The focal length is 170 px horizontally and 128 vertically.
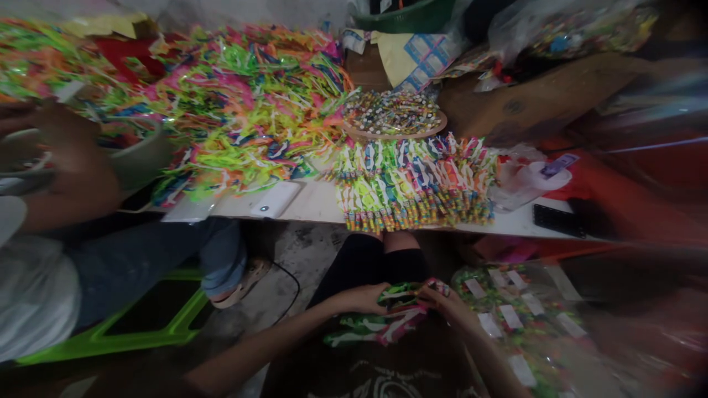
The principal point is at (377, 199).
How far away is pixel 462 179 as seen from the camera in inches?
18.13

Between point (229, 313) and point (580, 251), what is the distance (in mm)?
1533

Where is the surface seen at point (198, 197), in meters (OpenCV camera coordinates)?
(-0.505, -0.007, 0.491)

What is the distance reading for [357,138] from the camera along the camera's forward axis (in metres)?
0.593

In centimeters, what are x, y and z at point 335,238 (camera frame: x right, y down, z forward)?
(-25.0, 31.0, 103.0)

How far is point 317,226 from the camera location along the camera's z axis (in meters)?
1.042

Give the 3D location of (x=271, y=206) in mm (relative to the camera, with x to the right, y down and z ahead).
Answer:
(-276, 25, 454)

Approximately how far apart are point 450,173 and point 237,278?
986 mm

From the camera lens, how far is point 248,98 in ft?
1.851

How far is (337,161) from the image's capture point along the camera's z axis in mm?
585

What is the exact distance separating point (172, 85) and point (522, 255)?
1654mm

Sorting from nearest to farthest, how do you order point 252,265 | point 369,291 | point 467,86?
point 369,291
point 467,86
point 252,265

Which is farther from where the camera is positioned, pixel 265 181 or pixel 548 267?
pixel 548 267

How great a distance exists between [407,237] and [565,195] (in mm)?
512

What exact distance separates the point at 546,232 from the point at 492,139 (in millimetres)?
422

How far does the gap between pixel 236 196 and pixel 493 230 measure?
2.401ft

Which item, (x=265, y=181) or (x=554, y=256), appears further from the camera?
(x=554, y=256)

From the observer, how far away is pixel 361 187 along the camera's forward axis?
48.5cm

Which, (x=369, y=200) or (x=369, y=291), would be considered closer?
(x=369, y=291)

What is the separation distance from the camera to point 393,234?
0.522m

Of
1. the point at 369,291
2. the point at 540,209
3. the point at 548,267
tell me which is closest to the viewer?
the point at 369,291

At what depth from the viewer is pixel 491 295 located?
67.1cm

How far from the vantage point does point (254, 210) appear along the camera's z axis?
45.2 centimetres
